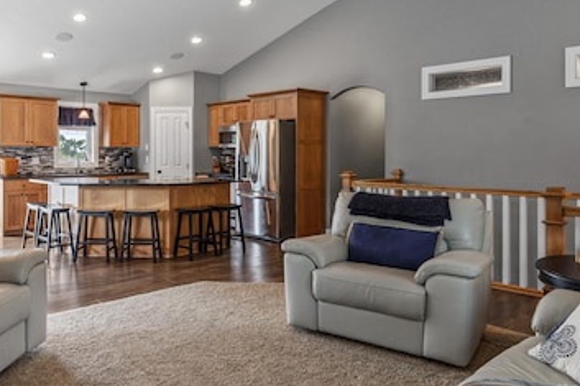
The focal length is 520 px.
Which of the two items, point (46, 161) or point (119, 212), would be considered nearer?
point (119, 212)

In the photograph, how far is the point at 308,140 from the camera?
7.27m

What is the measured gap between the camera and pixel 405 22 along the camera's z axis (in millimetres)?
6419

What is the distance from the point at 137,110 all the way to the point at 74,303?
587cm

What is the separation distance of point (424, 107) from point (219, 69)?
3758 millimetres

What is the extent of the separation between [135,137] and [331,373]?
24.1 feet

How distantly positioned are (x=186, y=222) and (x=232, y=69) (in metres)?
3.39

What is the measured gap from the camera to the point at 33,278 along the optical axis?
294cm

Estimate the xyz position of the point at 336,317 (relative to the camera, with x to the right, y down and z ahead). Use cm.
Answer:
(27, 78, 343)

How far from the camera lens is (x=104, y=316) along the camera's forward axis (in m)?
3.77

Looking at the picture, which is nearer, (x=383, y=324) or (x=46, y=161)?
(x=383, y=324)

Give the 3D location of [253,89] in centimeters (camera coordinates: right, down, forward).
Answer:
(-60, -168, 830)

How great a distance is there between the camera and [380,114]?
896 cm

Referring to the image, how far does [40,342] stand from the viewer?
119 inches

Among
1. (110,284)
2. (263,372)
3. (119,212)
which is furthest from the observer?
(119,212)

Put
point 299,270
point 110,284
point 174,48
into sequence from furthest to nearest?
point 174,48
point 110,284
point 299,270

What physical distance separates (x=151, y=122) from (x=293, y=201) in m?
3.36

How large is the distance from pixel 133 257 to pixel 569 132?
471cm

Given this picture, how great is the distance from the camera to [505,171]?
19.1ft

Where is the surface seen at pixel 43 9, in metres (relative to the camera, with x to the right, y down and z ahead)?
(-2.87, -2.14, 5.66)

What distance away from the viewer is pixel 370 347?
3382 millimetres

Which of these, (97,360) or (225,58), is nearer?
(97,360)

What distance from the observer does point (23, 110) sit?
25.8 feet
